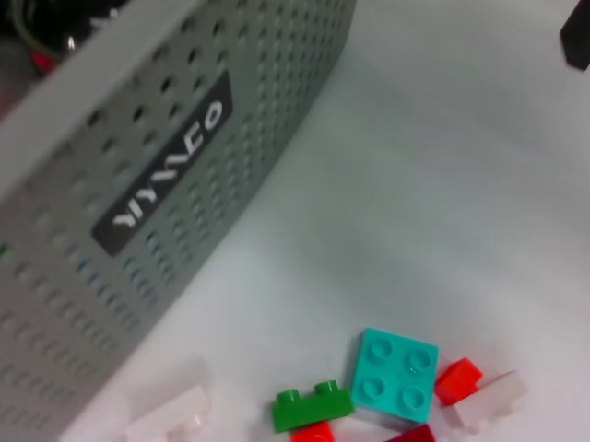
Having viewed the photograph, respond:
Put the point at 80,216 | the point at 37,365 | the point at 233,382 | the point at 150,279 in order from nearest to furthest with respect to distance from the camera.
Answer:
the point at 80,216 < the point at 37,365 < the point at 150,279 < the point at 233,382

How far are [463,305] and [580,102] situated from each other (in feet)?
0.434

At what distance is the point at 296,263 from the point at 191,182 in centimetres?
9.1

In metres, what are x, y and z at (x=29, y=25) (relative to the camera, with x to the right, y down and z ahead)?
(-0.110, -0.085, 0.241)

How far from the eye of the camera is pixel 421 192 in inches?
10.56

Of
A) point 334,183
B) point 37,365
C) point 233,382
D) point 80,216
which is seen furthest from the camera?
point 334,183

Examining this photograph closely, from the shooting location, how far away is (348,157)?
27.3cm

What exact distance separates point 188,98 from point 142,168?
0.069 feet

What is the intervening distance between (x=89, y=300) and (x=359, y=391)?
0.114 metres

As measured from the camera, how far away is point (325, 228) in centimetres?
25.8

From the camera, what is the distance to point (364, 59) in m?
0.296

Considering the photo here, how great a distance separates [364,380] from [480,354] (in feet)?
0.182

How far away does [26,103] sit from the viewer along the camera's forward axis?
96 millimetres

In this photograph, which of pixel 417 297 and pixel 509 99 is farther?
pixel 509 99

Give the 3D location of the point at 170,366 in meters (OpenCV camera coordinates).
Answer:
(-0.048, 0.058, 0.230)

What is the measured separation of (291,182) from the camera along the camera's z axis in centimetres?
26.6

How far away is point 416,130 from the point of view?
0.282 m

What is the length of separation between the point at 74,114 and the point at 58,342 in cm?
8.2

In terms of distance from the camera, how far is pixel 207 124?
6.29 inches

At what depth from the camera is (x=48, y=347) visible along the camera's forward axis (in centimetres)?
15.1

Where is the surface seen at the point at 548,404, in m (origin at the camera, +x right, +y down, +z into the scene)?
(0.107, 0.074, 0.234)

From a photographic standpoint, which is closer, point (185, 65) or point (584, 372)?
point (185, 65)

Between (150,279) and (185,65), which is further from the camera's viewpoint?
(150,279)
